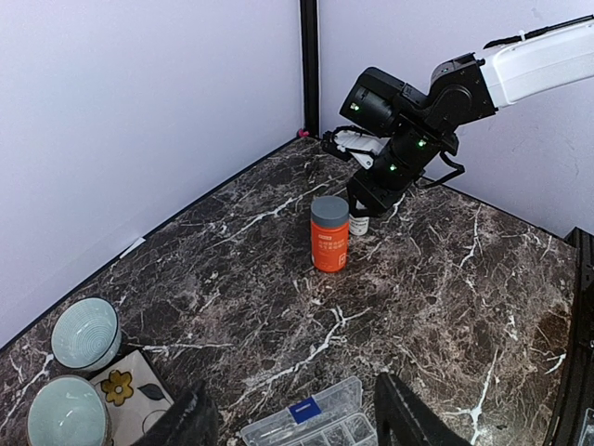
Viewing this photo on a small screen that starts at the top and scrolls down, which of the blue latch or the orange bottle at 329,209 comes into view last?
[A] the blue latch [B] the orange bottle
[A] the blue latch
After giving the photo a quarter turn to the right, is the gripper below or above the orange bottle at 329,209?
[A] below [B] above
[B] above
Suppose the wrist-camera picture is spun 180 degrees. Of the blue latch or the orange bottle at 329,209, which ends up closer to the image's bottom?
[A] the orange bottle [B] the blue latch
[A] the orange bottle
